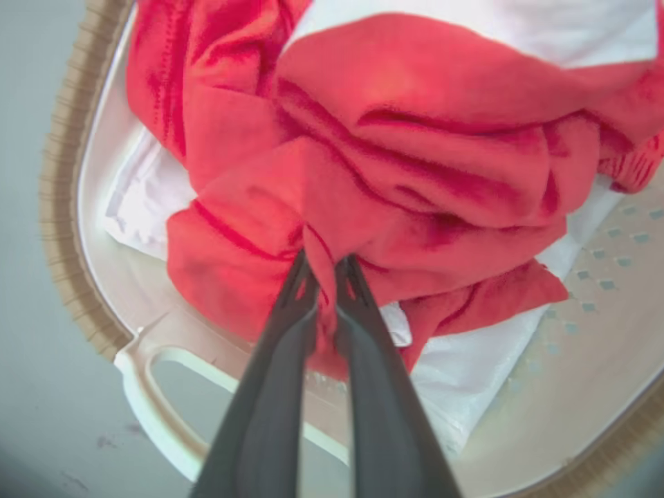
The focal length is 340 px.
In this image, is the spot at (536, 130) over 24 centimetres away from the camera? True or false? false
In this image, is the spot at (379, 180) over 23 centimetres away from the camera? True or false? false
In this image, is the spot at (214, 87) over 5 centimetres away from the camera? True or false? true
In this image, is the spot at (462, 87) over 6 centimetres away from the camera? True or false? true
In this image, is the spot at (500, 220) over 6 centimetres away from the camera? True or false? true
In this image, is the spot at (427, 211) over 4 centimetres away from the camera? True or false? true
